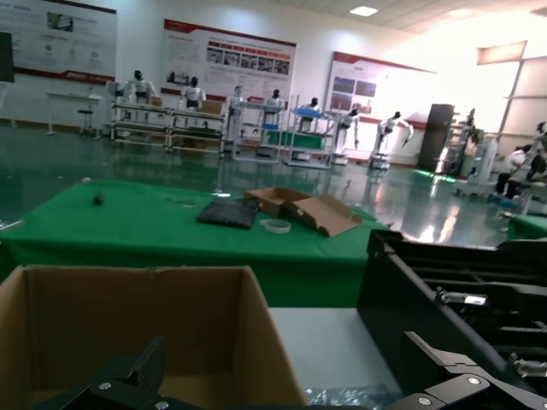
The distance between the camera and point [491, 238] comes out to 3.97 m.
Point [480, 183] has a depth from the camera of 5.93 m.
The straight-line distance between point [464, 88] and point [95, 162] is 7.95 m.
By my estimate, point [464, 88] is 7.76 m from the camera.
Between point [92, 223] and point [215, 292], the one that comes first in depth is point [215, 292].
